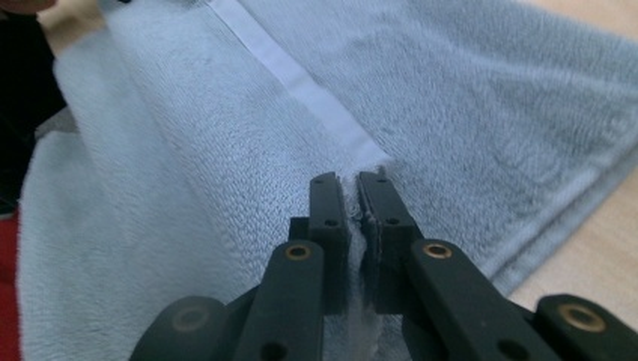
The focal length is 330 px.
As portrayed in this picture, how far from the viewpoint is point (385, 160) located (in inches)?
4.88

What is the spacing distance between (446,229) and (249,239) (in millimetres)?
67

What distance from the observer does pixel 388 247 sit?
7.8cm

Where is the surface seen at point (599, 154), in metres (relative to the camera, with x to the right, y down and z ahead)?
(0.102, -0.009, 0.118)

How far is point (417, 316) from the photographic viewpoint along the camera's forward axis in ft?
0.236

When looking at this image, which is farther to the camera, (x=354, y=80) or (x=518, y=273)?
(x=354, y=80)

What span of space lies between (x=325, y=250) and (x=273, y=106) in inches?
4.25

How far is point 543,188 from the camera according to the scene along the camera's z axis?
0.112m

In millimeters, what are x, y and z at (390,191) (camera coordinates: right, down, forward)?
(20, 3, 92)

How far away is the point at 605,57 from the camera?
5.48 inches

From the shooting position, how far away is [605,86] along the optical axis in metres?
0.132

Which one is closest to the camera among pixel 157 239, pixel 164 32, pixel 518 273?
pixel 518 273

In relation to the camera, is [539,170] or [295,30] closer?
[539,170]

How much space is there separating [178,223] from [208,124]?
2.03 inches

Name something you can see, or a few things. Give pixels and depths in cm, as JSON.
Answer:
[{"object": "towel", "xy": [227, 151], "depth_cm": 15.0}]

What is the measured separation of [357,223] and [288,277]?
0.034 metres

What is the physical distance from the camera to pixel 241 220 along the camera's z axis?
0.119 metres

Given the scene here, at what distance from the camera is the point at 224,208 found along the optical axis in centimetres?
12.7
